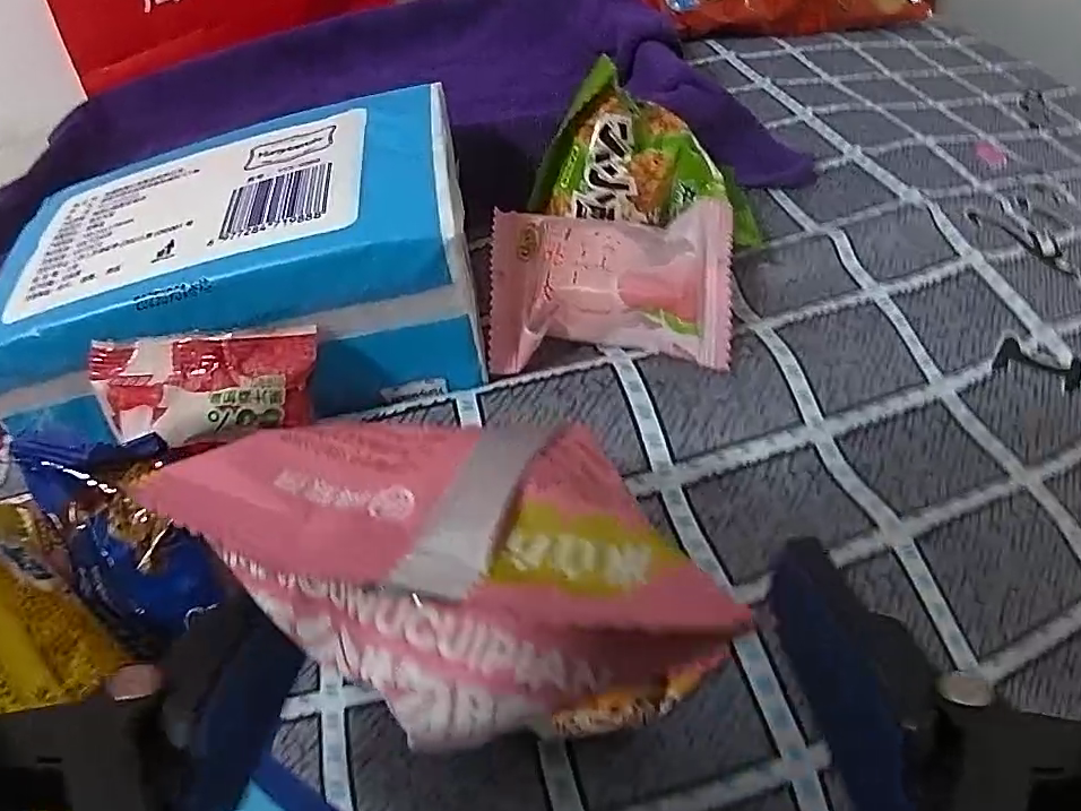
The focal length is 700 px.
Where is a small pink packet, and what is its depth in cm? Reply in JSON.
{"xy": [599, 282], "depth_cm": 18.8}
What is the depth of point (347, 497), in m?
0.083
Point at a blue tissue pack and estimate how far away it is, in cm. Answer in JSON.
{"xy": [329, 215], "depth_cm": 16.1}
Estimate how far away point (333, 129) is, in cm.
19.1
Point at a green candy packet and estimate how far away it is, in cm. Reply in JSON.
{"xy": [624, 160], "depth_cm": 20.1}
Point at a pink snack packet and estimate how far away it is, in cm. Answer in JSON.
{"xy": [486, 578], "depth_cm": 7.4}
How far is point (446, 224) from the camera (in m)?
0.157
